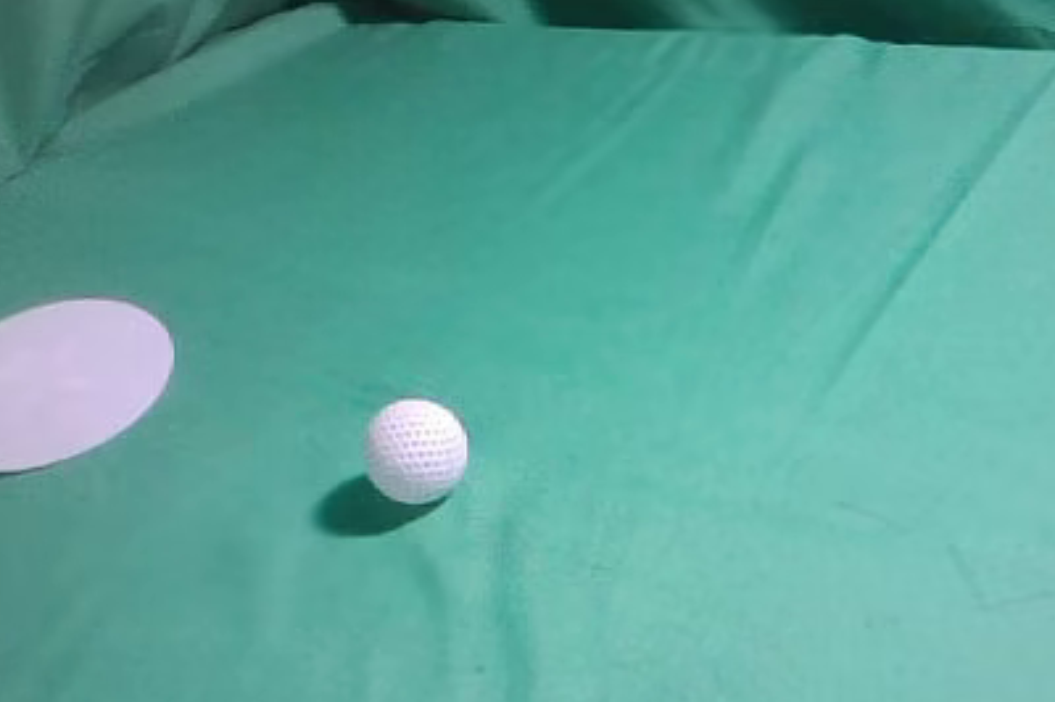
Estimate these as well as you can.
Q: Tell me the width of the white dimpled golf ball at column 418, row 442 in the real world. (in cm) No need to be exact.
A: 4 centimetres.
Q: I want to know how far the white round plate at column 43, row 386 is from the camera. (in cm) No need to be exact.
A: 65 centimetres.
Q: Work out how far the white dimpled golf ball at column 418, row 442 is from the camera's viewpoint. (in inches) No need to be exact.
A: 19 inches.
